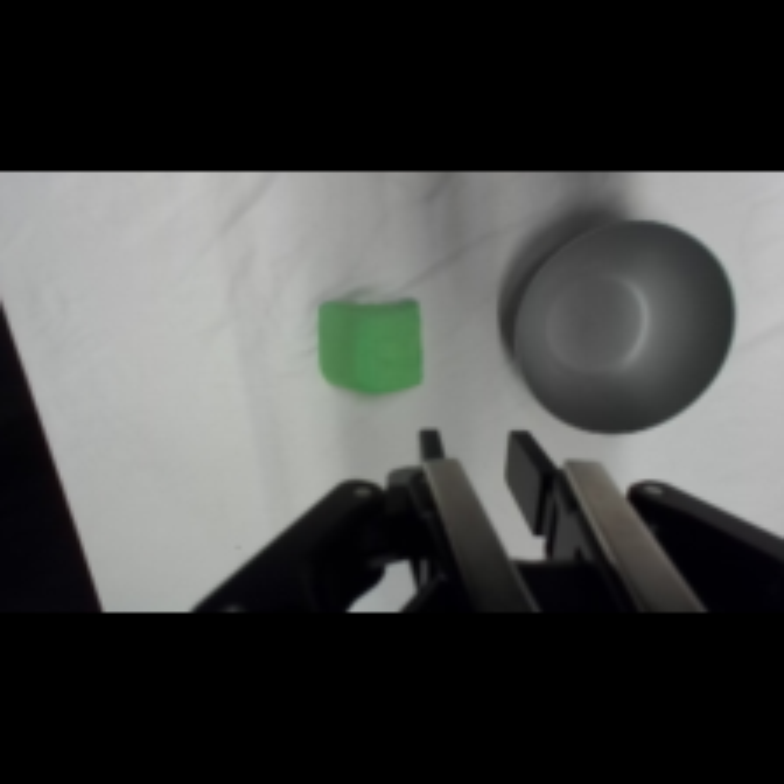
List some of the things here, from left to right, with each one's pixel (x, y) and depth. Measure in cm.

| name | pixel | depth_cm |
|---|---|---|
| green block | [362, 348] | 37.8 |
| gray bowl | [628, 323] | 40.2 |

